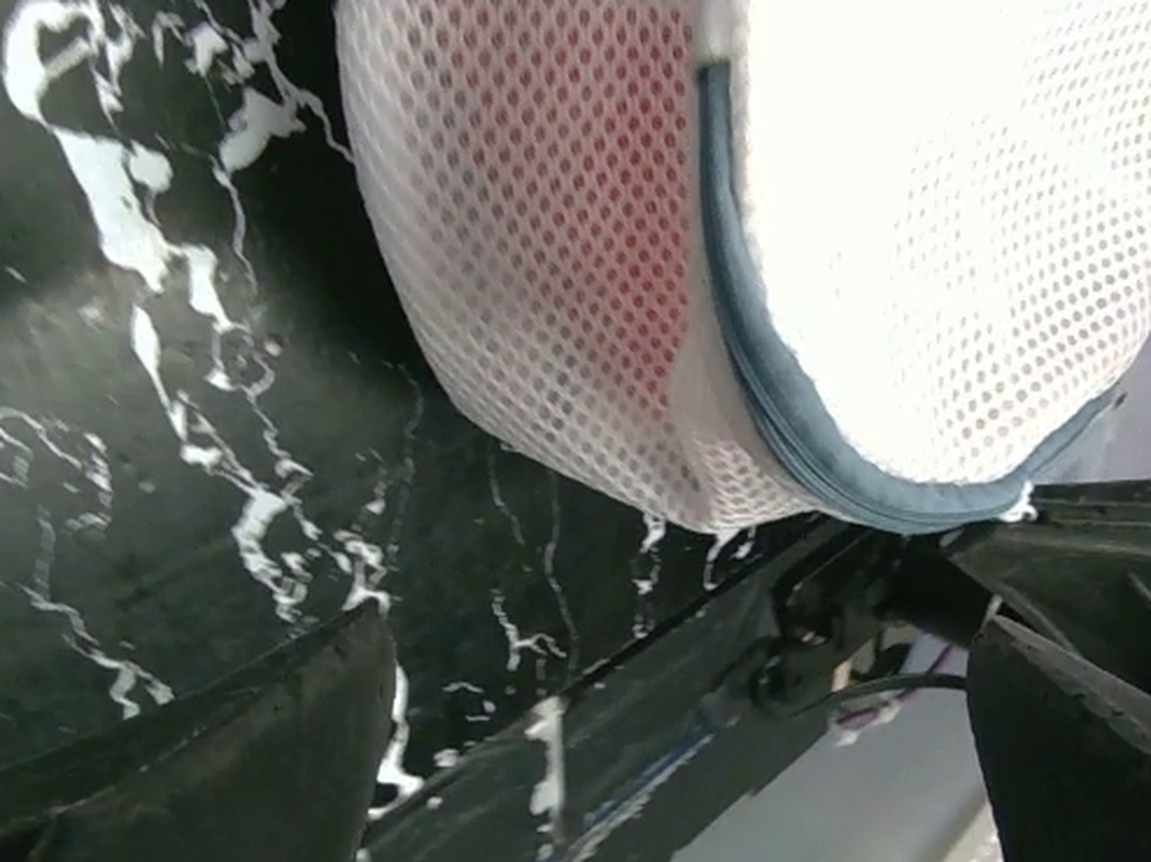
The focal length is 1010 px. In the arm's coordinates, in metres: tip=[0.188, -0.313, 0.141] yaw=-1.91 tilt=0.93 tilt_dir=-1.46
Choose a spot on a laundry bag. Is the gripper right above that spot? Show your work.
Laundry bag: pixel (774, 178)
Going straight down, the gripper lands at: (237, 408)
Error right in the image ~ 0.028 m
Error up in the image ~ 0.060 m
Image right, in the arm's axes = (cos(yaw), sin(yaw)) = (cos(-1.91), sin(-1.91)) = (-0.333, -0.943)
Image up, in the arm's axes = (-sin(yaw), cos(yaw)) = (0.943, -0.333)
Move = error right * image right + error up * image up = 0.028 * (-0.333, -0.943) + 0.060 * (0.943, -0.333) = (0.047, -0.046) m
Target = tip + move = (0.188, -0.313) + (0.047, -0.046) = (0.235, -0.359) m
Length of the move = sqrt(0.047**2 + (-0.046)**2) = 0.066 m
Lined up (within 0.02 m)? 0.066 >= 0.02, so no
